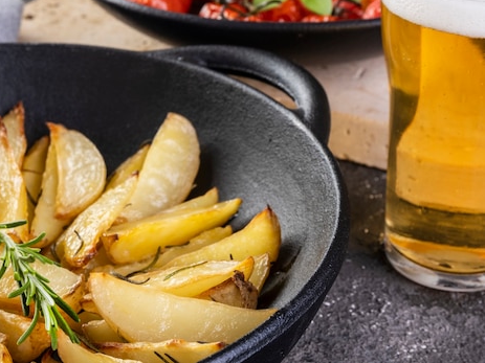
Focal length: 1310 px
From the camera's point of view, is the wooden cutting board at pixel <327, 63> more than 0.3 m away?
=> yes
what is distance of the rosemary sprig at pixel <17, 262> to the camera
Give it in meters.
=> approx. 0.484 m
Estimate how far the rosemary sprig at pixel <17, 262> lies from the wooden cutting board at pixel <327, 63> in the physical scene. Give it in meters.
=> approx. 0.263 m
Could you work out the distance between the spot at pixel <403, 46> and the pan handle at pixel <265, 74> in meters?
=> approx. 0.079 m
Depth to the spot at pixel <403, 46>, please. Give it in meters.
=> approx. 0.547 m
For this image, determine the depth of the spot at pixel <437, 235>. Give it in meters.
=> approx. 0.559 m
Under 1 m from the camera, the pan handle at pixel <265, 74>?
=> yes
